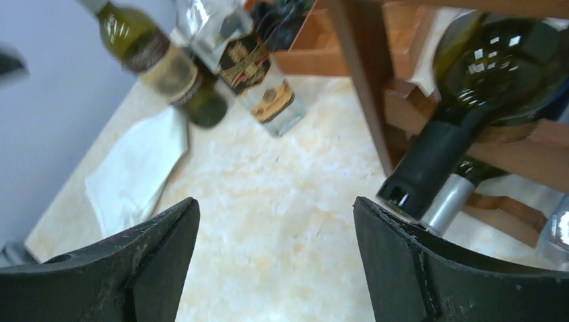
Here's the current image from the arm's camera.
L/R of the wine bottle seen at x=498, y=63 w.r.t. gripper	right
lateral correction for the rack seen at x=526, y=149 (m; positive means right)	0.14
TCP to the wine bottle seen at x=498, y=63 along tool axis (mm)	61
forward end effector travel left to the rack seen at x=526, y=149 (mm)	25
